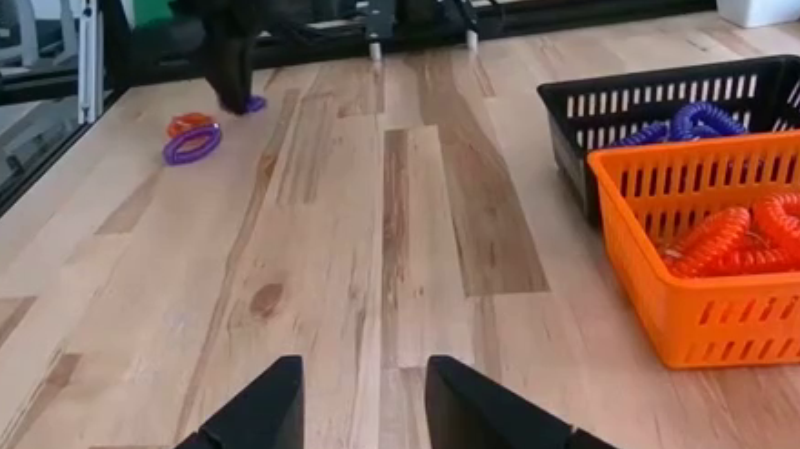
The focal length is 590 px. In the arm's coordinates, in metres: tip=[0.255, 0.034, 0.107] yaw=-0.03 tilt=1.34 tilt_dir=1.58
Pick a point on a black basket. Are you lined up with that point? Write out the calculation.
Black basket: at (777, 93)
Where the gripper would land if lowered straight down: below the picture
Error right in the picture ≈ 0.265 m
Error up in the picture ≈ 0.282 m
Picture right, in the arm's axes = (cos(yaw), sin(yaw)) = (cos(-0.03), sin(-0.03)) = (1.000, -0.030)
Picture up, in the arm's axes = (-sin(yaw), cos(yaw)) = (0.030, 1.000)
Move = error right × picture right + error up × picture up = 0.265 × (1.000, -0.030) + 0.282 × (0.030, 1.000) = (0.273, 0.274) m
Target = tip + move = (0.255, 0.034) + (0.273, 0.274) = (0.528, 0.308) m
Distance to move = √(0.273² + 0.274²) = 0.387 m
Lined up (within 0.02 m)? 0.387 ≥ 0.02, so no
